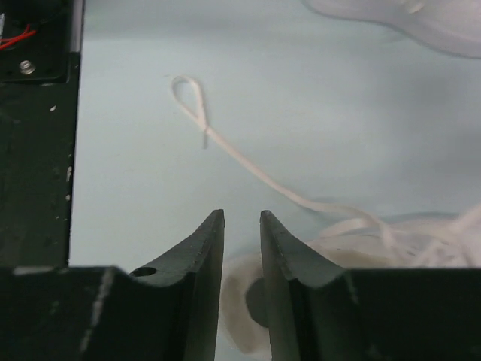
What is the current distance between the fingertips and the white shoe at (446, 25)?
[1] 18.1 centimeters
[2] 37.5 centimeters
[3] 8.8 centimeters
2

